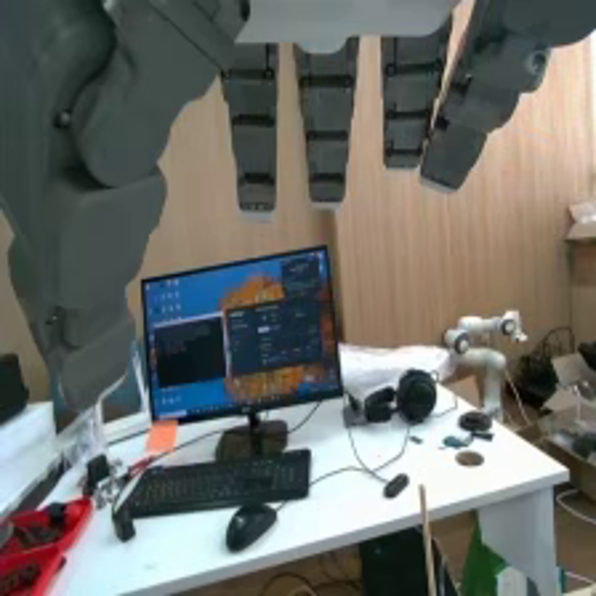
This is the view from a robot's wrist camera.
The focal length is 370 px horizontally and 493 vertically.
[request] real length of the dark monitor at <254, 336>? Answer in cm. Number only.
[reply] 55
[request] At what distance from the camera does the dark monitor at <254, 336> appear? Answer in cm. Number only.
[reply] 104
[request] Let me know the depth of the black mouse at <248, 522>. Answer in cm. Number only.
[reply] 69
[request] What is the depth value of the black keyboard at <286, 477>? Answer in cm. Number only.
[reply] 84
